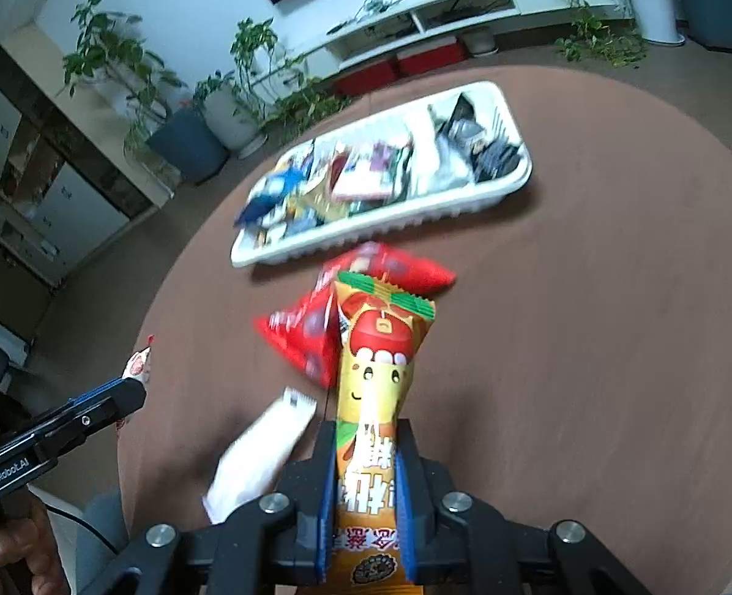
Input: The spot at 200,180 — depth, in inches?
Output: About 101.8in.
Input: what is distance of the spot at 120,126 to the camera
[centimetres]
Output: That's 249.3cm.
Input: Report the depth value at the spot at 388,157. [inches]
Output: 12.6in.
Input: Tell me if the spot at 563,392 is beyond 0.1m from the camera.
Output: yes
